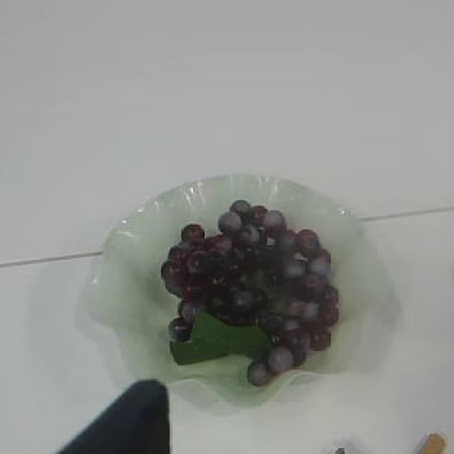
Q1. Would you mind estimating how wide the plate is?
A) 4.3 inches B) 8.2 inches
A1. B)

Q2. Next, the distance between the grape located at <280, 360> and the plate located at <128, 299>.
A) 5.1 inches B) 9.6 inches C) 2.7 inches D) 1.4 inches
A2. A)

